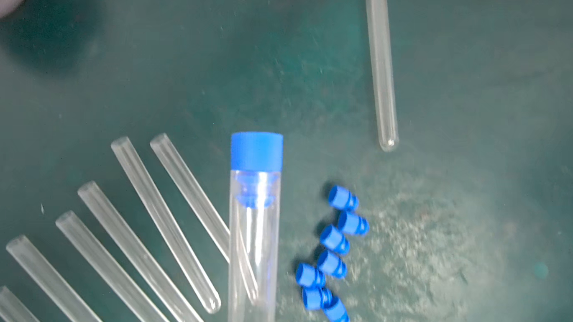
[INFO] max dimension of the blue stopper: 0.6 inches
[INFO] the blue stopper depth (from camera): 3.2 inches
